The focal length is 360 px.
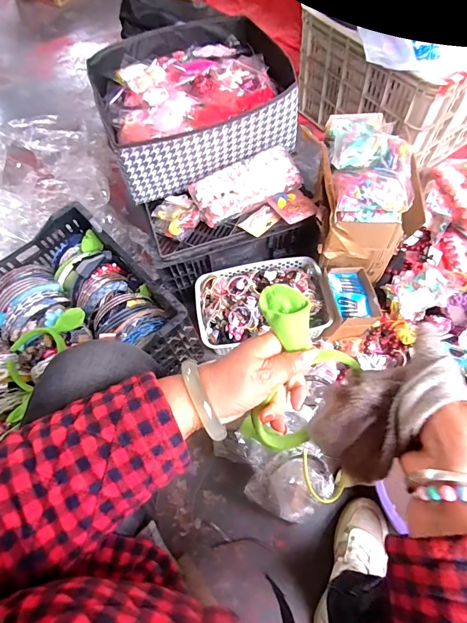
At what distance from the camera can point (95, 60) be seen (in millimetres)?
802

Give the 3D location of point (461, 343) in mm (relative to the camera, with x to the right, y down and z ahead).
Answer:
(508, 71, 793)

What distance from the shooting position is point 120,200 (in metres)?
1.07

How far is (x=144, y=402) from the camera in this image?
0.936ft

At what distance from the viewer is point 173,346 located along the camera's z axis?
69.8 centimetres

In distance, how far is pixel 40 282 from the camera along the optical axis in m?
0.78

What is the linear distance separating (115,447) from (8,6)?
2398mm

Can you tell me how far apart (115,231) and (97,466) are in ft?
2.77

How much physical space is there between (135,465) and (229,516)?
1.737 ft

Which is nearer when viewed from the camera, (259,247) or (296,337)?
(296,337)

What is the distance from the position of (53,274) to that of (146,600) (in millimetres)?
733

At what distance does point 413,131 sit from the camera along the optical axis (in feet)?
3.00

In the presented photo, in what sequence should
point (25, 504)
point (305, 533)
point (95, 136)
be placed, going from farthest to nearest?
point (95, 136), point (305, 533), point (25, 504)

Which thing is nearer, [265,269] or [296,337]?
[296,337]

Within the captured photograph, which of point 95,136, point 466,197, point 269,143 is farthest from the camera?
point 95,136

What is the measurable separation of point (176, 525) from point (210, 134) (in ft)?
2.54

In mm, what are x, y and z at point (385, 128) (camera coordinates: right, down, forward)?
(328, -395, 767)

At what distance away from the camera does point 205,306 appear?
81.6 cm

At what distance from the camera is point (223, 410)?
296 mm

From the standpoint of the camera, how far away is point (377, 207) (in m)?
0.69

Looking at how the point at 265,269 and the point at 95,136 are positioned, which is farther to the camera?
the point at 95,136

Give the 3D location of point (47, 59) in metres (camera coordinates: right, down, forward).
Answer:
(-0.836, -1.131, 1.596)

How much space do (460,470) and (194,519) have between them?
0.60 m
